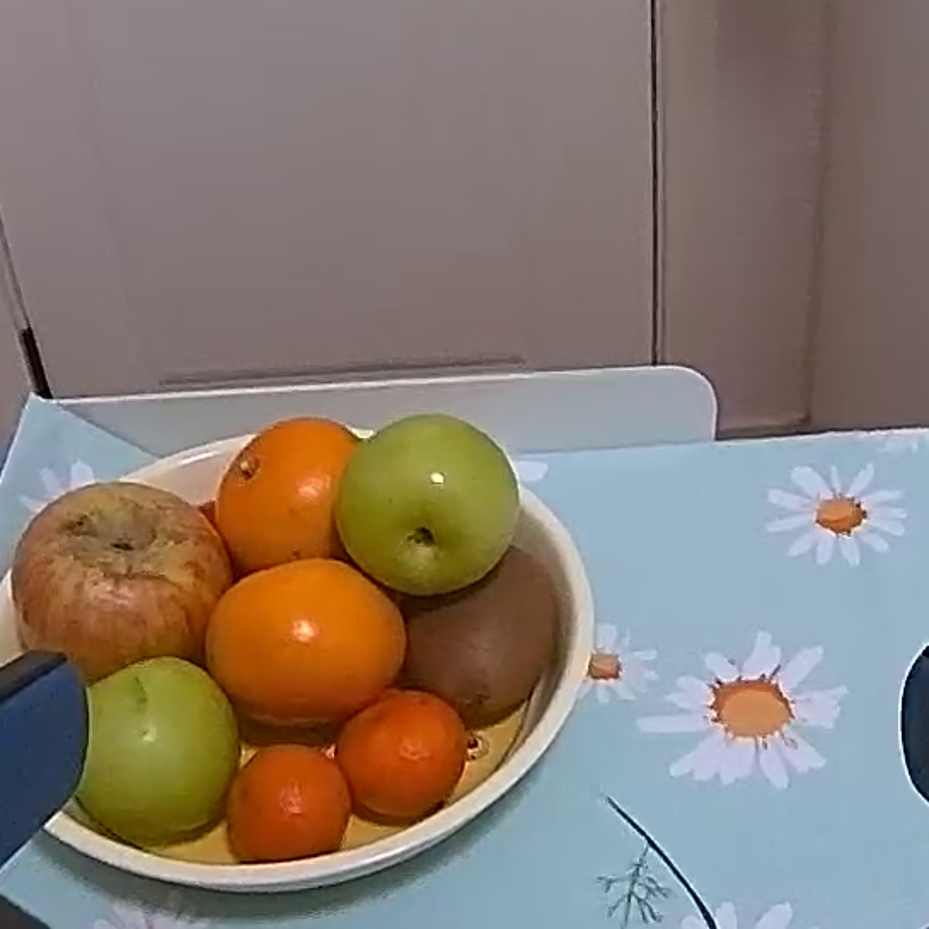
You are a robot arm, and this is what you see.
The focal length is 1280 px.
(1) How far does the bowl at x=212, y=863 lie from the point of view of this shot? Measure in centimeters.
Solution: about 34.6 centimeters
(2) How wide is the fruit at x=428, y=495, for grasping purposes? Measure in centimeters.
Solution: about 5.3 centimeters
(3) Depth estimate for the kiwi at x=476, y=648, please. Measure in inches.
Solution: about 14.9 inches
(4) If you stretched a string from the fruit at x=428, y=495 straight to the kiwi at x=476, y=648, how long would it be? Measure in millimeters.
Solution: about 51 millimeters
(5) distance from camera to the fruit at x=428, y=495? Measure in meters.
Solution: about 0.369 meters
